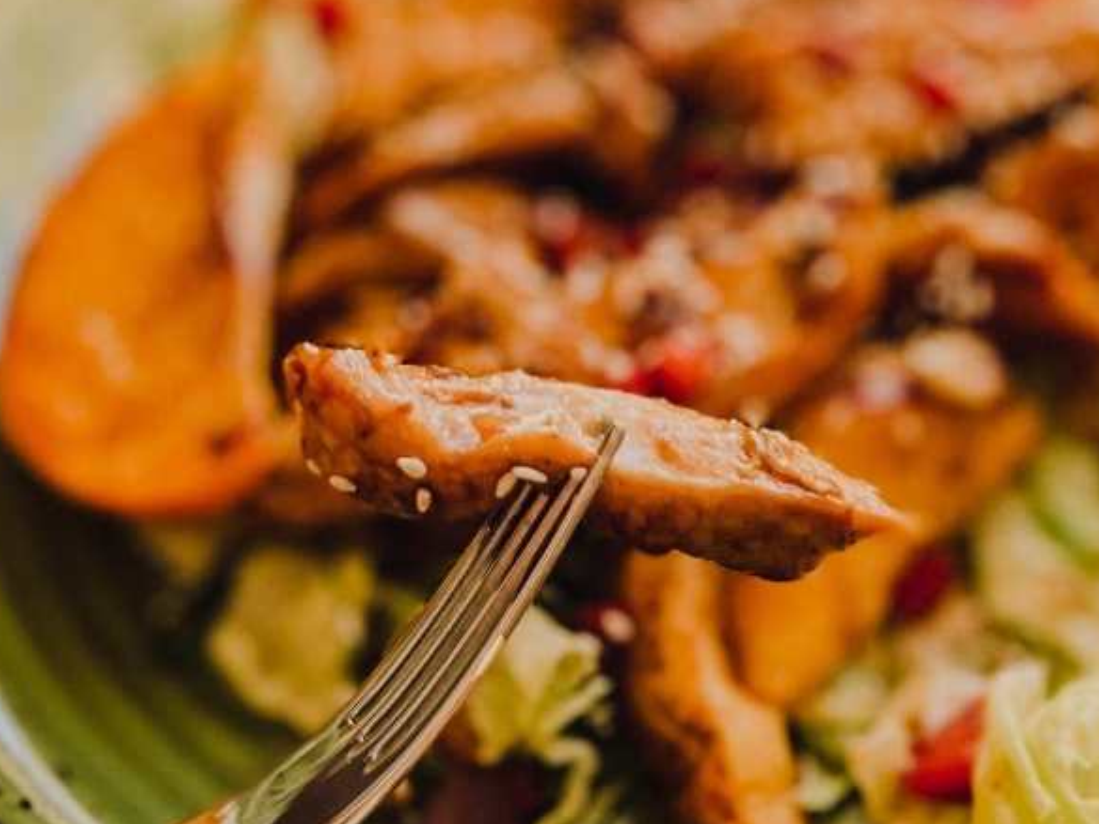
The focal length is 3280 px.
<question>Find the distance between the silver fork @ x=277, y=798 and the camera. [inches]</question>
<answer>14.9 inches</answer>
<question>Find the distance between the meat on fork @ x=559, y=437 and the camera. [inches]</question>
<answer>14.9 inches</answer>
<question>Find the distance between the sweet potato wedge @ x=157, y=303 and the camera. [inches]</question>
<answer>17.6 inches</answer>
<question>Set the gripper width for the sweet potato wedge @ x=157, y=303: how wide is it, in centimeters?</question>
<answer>3.5 centimeters</answer>
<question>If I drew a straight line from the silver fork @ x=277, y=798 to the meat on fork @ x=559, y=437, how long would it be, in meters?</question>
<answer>0.053 meters</answer>
